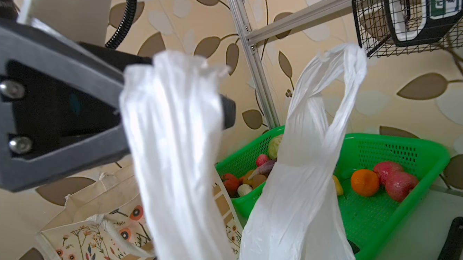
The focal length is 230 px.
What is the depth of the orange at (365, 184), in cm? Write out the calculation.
Actual size ≈ 6.0 cm
Opposite edges: (365, 169), (365, 196)
Apparent size = 196 - 169 = 27 px
Depth = focal length * actual size / apparent size = 230 * 6.0 / 27 = 51.1 cm
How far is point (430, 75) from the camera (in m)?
0.448
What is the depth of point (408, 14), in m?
0.311
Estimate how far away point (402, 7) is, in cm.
31.1
